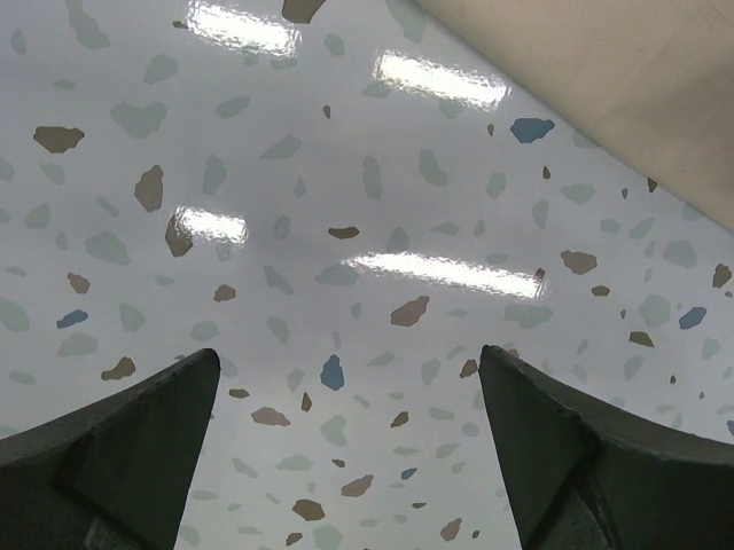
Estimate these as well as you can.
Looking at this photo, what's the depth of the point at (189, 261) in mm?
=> 209 mm.
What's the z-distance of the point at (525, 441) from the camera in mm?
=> 107 mm.
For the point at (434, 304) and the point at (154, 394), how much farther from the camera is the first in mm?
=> 125 mm.
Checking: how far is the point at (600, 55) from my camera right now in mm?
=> 189 mm.
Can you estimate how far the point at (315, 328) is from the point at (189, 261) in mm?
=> 68 mm.
